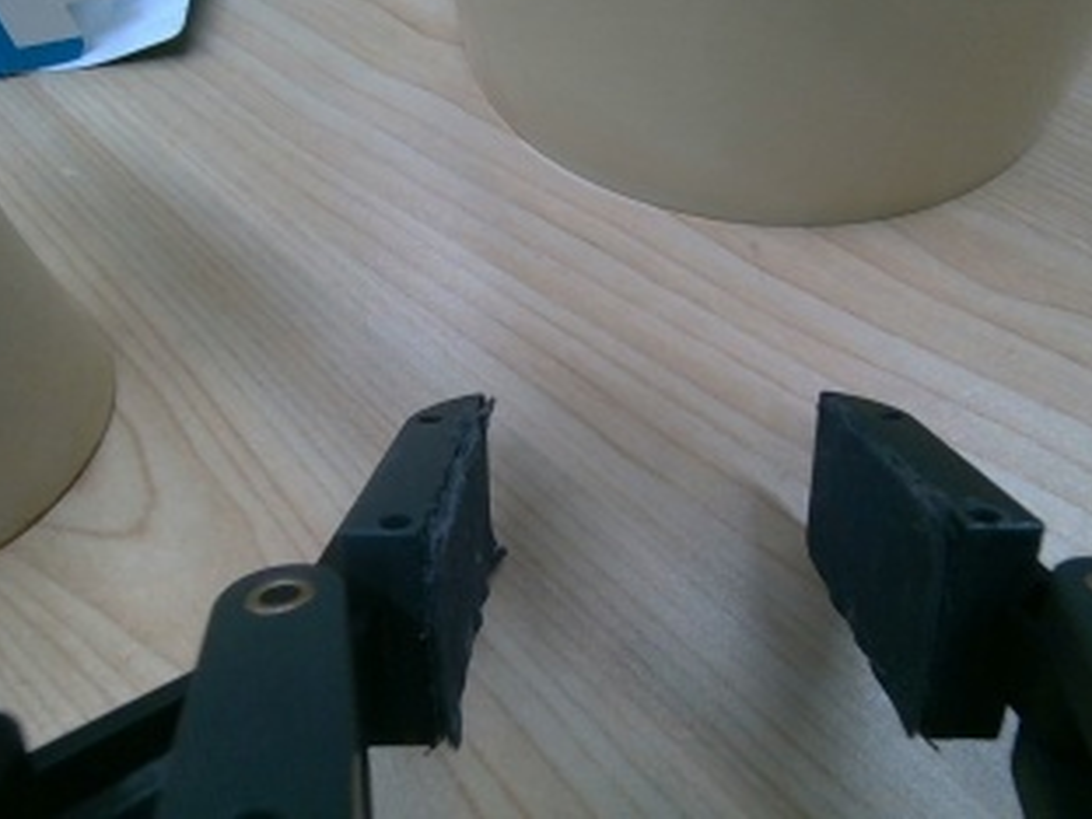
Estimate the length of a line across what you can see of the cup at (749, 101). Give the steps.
Real size ≈ 10.8 cm
Opposite edges: (491, 101), (1058, 101)
Apparent size = 1058 - 491 = 567 px
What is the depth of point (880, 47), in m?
0.110
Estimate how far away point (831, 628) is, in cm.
10.3
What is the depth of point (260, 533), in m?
0.110
